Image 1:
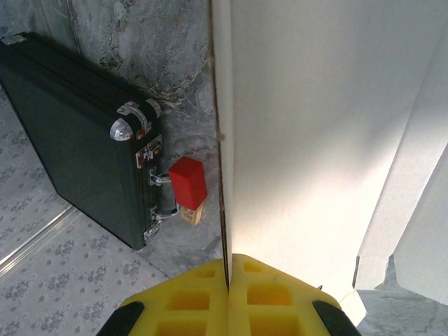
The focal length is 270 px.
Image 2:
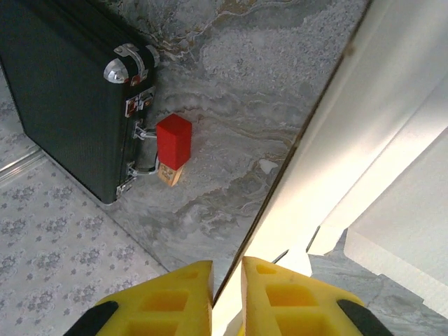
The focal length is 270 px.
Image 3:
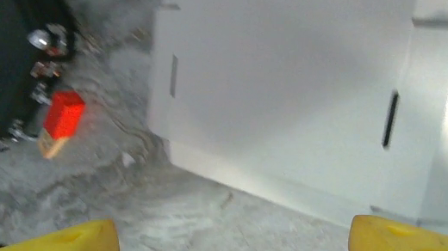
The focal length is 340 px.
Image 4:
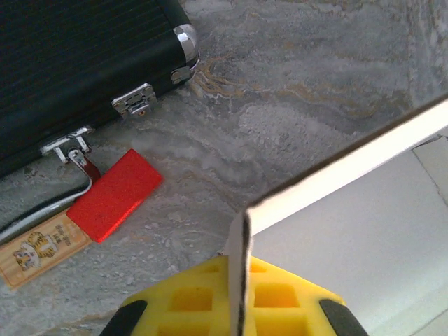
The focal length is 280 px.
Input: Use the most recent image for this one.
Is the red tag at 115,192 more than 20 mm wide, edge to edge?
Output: Yes.
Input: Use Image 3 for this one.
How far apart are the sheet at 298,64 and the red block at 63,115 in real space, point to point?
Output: Approx. 324 mm.
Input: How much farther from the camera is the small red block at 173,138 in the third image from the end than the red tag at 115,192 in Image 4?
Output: 126 mm.
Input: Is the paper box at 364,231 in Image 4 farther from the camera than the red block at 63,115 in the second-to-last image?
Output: No.
